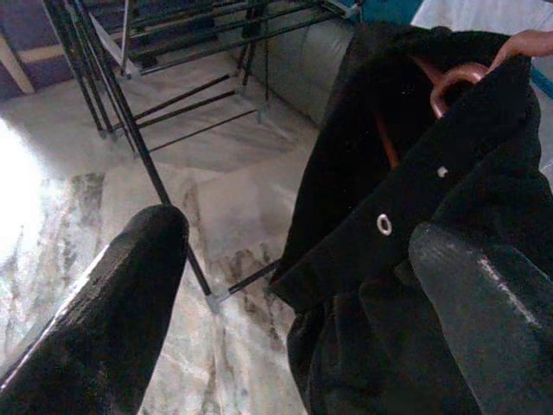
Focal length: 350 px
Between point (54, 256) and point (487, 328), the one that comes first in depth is point (487, 328).
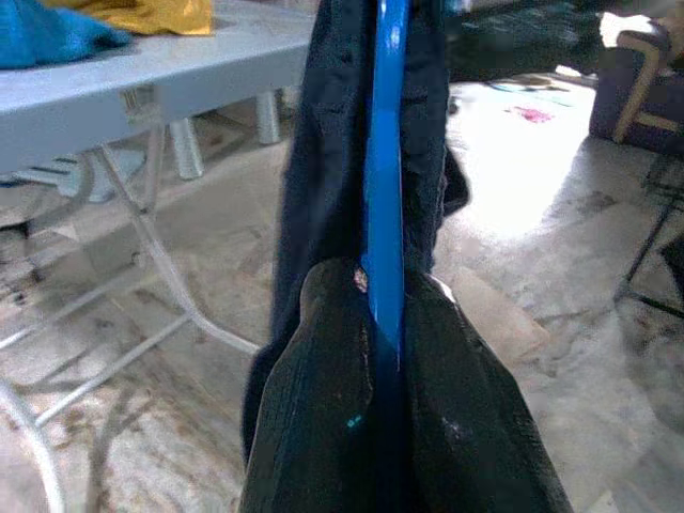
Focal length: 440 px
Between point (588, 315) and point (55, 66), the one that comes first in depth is point (55, 66).
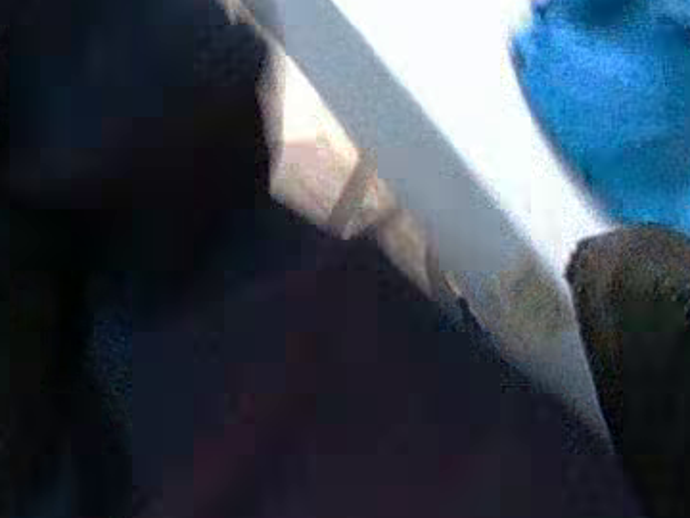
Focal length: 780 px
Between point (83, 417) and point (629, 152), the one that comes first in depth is point (83, 417).
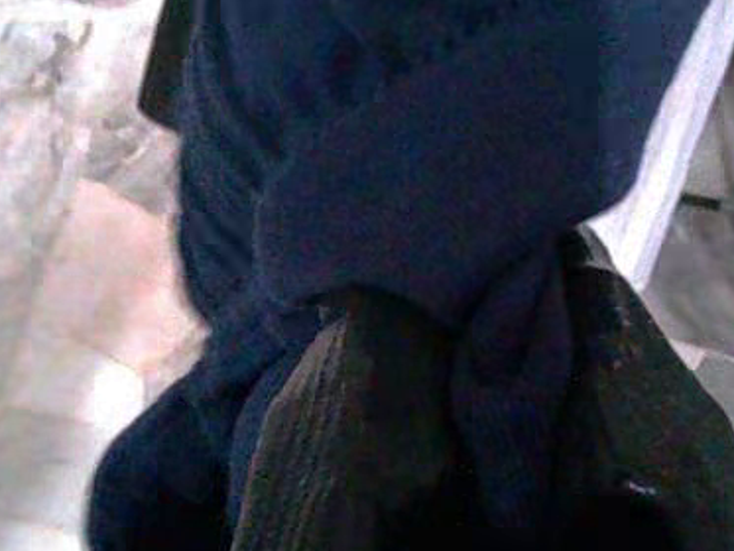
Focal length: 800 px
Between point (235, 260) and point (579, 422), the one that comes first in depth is point (579, 422).
